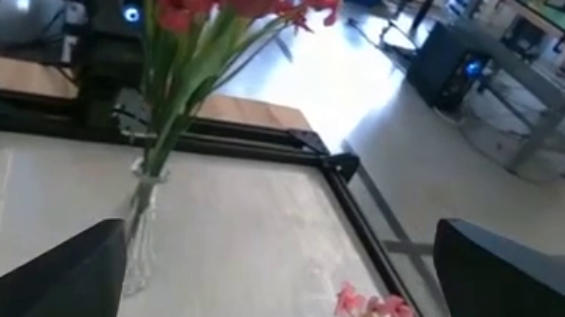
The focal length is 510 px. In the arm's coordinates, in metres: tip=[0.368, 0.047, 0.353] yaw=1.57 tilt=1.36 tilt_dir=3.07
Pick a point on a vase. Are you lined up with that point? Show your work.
Vase: pixel (138, 226)
Going straight down, the gripper lands: below the picture
Gap right in the picture ≈ -0.029 m
Gap up in the picture ≈ 0.284 m
Picture right, in the arm's axes = (cos(yaw), sin(yaw)) = (cos(1.57), sin(1.57)) = (0.001, 1.000)
Picture up, in the arm's axes = (-sin(yaw), cos(yaw)) = (-1.000, 0.001)
Move = gap right × picture right + gap up × picture up = -0.029 × (0.001, 1.000) + 0.284 × (-1.000, 0.001) = (-0.284, -0.029) m
Goal = tip + move = (0.368, 0.047) + (-0.284, -0.029) = (0.084, 0.018) m
Distance to move = √((-0.284)² + (-0.029)²) = 0.285 m
Lined up (within 0.02 m)? 0.285 ≥ 0.02, so no
